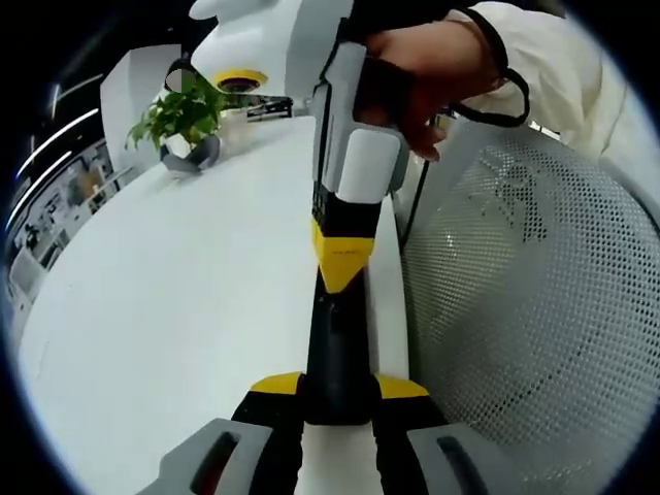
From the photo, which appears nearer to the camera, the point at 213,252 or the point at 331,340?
the point at 331,340

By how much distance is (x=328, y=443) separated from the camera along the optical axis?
94mm

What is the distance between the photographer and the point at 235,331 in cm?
14.7

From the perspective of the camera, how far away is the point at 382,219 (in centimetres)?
24.9

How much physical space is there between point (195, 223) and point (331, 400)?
29.5 cm

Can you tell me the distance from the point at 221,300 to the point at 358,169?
157 mm

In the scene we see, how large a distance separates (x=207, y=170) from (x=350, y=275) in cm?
54.0

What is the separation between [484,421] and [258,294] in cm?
19.5

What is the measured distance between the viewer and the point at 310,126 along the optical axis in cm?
81.2

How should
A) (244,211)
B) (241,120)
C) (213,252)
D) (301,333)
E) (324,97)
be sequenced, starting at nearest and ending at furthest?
1. (324,97)
2. (301,333)
3. (213,252)
4. (244,211)
5. (241,120)

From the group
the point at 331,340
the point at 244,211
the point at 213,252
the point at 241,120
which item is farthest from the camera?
the point at 241,120

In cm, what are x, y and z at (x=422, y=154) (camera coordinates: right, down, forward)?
(4.9, -6.7, 11.2)

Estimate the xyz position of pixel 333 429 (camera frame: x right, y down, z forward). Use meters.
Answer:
(-0.004, 0.095, 0.100)

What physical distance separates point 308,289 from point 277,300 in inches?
1.07

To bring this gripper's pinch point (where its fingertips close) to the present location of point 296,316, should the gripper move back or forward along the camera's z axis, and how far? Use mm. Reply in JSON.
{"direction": "forward", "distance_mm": 34}

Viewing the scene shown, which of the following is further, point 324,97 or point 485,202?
point 485,202

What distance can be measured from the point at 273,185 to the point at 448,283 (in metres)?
0.30

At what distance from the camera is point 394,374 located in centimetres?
12.4

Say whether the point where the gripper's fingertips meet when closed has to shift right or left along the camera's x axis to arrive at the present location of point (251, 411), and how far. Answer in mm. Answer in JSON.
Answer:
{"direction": "left", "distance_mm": 33}

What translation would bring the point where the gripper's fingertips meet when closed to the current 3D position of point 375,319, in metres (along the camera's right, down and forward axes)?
(0.028, -0.011, 0.032)

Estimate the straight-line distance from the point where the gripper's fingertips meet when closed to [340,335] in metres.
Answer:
0.009

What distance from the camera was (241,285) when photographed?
0.590 feet

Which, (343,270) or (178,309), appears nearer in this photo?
(343,270)

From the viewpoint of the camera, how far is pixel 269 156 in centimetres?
47.0

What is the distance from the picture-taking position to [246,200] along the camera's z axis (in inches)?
11.72

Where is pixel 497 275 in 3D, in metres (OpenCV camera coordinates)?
(0.108, 0.007, 0.122)

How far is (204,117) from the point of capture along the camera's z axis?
39.7cm
